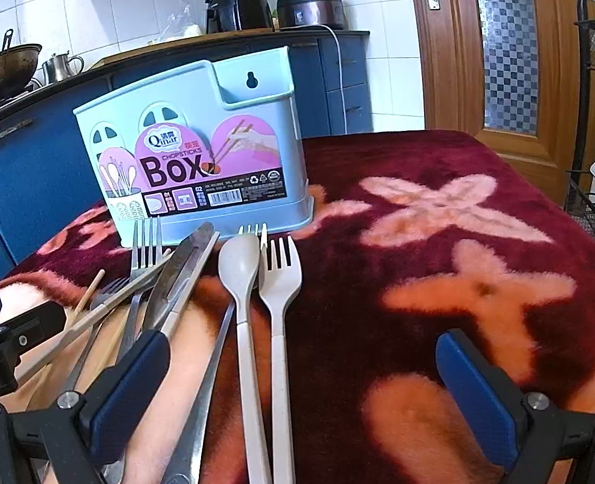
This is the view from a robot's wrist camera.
The range from the camera to the point at (116,126) is 8.7 inches.
The point at (367,317) appears at a camera distance of 6.0 inches.
The nearer to the camera, of the point at (422,316) and the point at (88,60), is the point at (422,316).
The distance between the lens and the point at (113,252) is 10.6 inches.
Depth comparison of the point at (260,24) and the point at (236,480): the farther is the point at (260,24).
